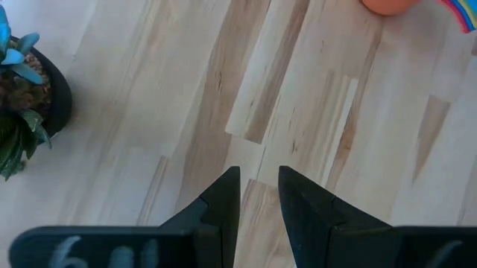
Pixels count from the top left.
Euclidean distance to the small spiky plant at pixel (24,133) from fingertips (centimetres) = 18
